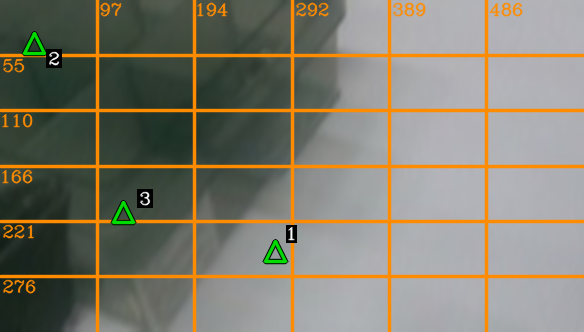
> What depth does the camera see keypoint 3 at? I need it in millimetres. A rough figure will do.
162 millimetres.
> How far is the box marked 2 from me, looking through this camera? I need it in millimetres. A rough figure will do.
231 millimetres.
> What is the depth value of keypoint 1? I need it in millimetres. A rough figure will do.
206 millimetres.
